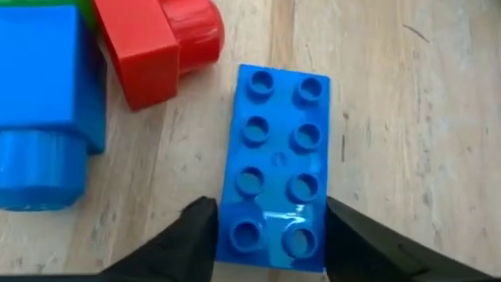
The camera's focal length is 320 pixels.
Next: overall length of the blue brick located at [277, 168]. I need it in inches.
2.5 in
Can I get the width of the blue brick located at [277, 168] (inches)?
1.2 in
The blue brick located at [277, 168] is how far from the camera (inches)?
3.9 in
